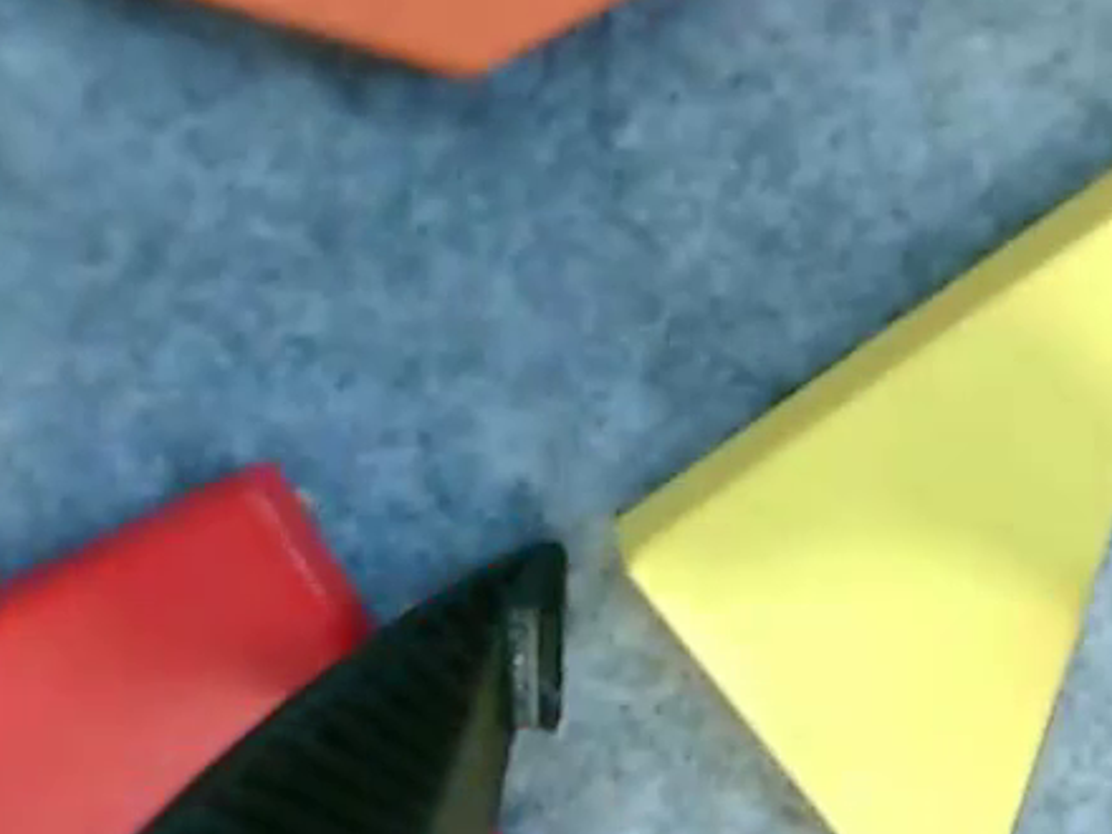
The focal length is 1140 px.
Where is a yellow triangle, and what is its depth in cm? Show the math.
Position in the image: (875, 564)
Endpoints: (743, 432), (1103, 553)
Apparent size = √((1103 − 743)² + (553 − 432)²) = 380 px
Actual size ≈ 3.9 cm
Distance from the camera = focal length × actual size / apparent size = 1140 × 3.9 / 380 = 11.7 cm
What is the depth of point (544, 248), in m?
0.106
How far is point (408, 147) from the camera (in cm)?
10.2
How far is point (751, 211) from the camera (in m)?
0.109
